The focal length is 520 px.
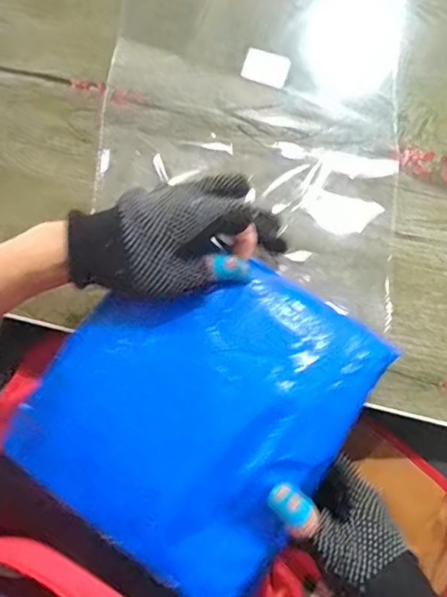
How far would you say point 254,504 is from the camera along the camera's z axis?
1.058 feet

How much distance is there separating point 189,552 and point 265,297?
17.0 cm

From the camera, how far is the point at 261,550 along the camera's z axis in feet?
1.051

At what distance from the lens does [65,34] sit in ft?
1.593

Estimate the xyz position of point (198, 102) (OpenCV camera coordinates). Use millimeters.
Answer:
(-23, -180, 471)

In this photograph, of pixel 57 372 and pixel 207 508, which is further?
pixel 57 372

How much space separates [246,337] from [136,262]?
90 mm

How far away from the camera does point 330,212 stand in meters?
0.438

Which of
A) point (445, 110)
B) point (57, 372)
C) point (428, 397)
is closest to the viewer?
point (57, 372)

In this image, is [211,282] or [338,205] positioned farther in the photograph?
[338,205]

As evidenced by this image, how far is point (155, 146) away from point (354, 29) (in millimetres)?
220

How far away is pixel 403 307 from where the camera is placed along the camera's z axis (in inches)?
16.73

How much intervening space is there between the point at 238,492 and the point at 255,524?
22 millimetres

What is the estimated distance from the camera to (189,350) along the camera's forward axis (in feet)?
1.145

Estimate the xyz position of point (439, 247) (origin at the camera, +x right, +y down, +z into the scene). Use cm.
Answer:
(18.5, -4.3, 43.3)

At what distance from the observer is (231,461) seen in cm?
32.6

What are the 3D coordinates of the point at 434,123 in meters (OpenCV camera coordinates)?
(0.189, -0.157, 0.455)

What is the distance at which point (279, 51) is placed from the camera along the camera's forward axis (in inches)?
18.92

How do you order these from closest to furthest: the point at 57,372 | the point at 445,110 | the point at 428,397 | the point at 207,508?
the point at 207,508, the point at 57,372, the point at 428,397, the point at 445,110

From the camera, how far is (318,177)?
451mm

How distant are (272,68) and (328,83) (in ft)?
0.177

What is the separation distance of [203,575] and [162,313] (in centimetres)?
16.5

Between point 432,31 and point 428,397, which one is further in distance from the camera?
point 432,31
